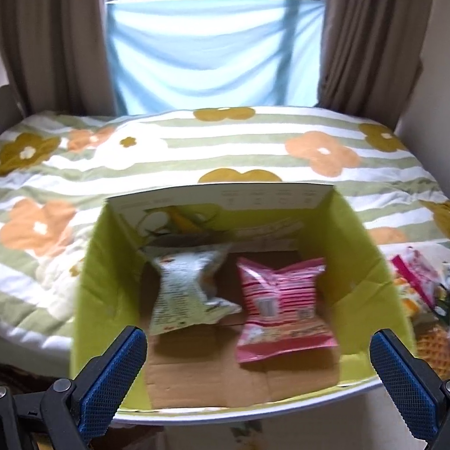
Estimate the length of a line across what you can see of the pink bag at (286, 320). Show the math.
Physical span ≈ 10.6 cm
Endpoints: (286, 266), (286, 352)
Apparent span = 352 − 266 = 86 px
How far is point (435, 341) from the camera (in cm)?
31.5
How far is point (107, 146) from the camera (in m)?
0.834
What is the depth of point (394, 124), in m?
1.250
